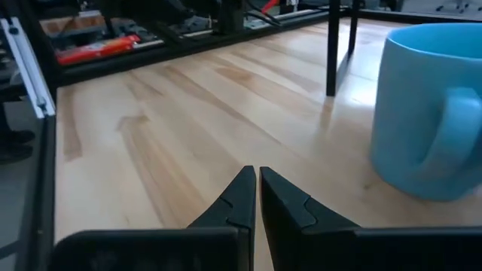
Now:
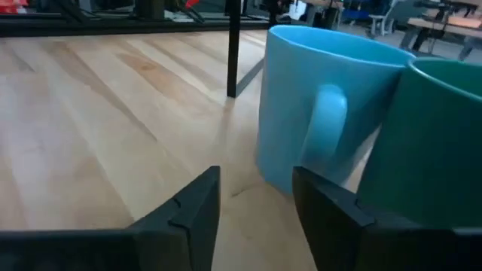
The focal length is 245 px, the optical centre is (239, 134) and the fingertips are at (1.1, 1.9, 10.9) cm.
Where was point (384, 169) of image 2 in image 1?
out of view
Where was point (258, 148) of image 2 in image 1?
[374, 147]
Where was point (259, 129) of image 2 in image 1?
[374, 131]
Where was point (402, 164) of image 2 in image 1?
out of view
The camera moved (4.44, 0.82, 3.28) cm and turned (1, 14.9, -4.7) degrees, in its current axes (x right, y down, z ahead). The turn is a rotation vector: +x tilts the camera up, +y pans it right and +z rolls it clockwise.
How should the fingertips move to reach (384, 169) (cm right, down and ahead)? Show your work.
Match in image 1: out of view, so can't triangulate
Depth by eye ≈ 11.0 cm
Right of the camera = (x − centre x) × depth / focal length = (384 − 239) × 11.0 / 245 = 6.5 cm
Down from the camera = (y − centre y) × depth / focal length = (169 − 134) × 11.0 / 245 = 1.6 cm
Offset = (right, down, depth) − fingertips = (6.5, 1.6, 11.0) − (1.1, 1.9, 10.9) = (5.4, -0.3, 0.1) cm
Between the fingers? no
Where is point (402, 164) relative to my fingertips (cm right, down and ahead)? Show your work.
Match in image 1: out of view, so can't triangulate
Depth by eye ≈ 10.0 cm
Right of the camera = (x − centre x) × depth / focal length = (402 − 239) × 10.0 / 245 = 6.7 cm
Down from the camera = (y − centre y) × depth / focal length = (164 − 134) × 10.0 / 245 = 1.2 cm
Offset = (right, down, depth) − fingertips = (6.7, 1.2, 10.0) − (1.1, 1.9, 10.9) = (5.6, -0.7, -0.9) cm
Between the fingers? no
